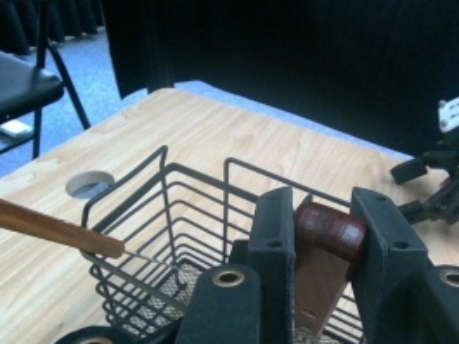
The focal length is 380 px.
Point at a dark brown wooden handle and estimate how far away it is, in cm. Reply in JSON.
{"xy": [328, 229], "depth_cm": 9.3}
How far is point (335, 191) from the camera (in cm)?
45.3
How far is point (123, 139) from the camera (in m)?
0.487
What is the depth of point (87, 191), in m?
0.406
